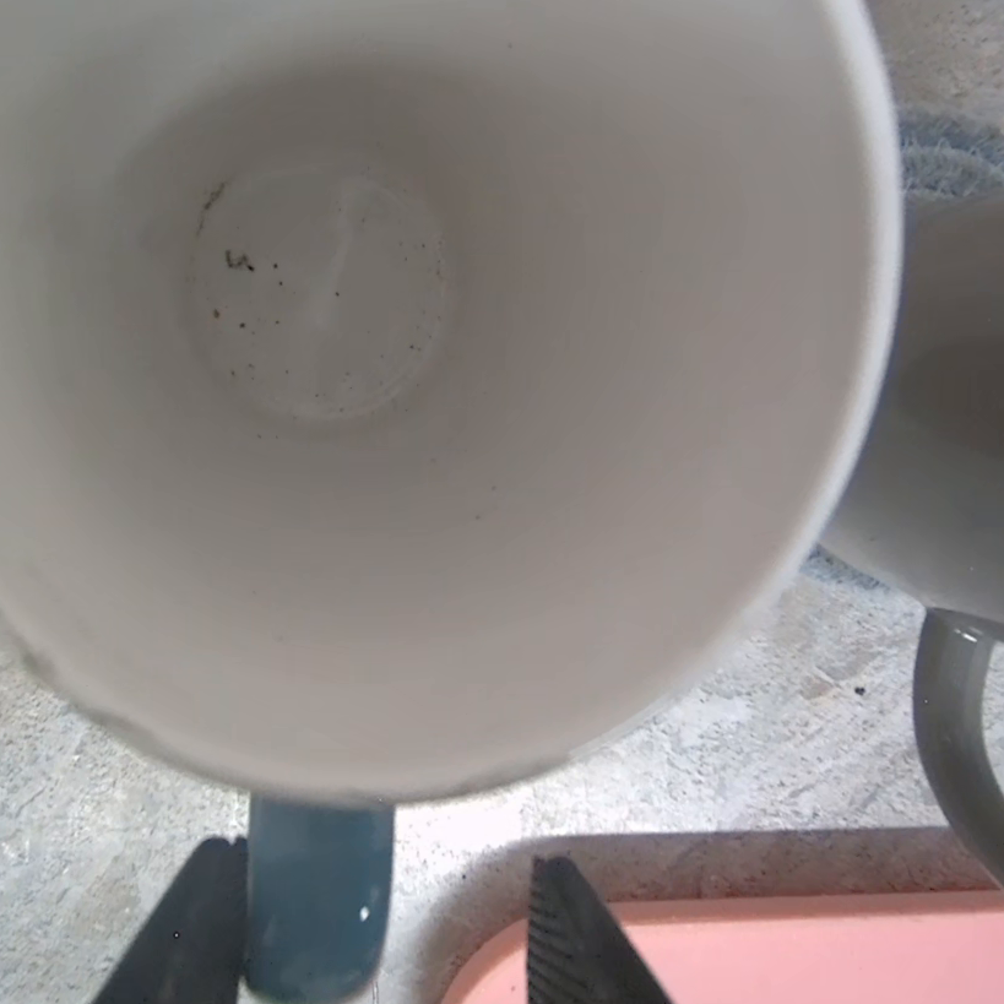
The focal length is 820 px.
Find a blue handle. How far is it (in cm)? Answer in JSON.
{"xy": [318, 899], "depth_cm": 8.0}
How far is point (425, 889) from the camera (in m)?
0.192
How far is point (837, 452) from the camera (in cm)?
6.6
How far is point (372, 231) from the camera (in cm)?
16.6
